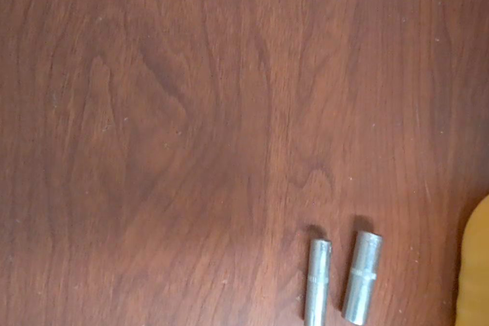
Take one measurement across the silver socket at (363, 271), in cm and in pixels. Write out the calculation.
Physical size ≈ 4.8 cm
Edges: (354, 323), (371, 233)
Apparent size = √((371 − 354)² + (323 − 233)²) = 92 px
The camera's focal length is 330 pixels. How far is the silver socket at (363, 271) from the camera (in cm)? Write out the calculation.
Depth = focal length × physical size ÷ apparent size = 330 × 4.8 ÷ 92 = 17.2 cm
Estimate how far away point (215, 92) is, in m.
0.179
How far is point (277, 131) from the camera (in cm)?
18.6
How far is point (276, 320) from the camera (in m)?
0.184
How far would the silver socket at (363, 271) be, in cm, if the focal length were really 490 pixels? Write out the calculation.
Depth = focal length × physical size ÷ apparent size = 490 × 4.8 ÷ 92 = 25.6 cm
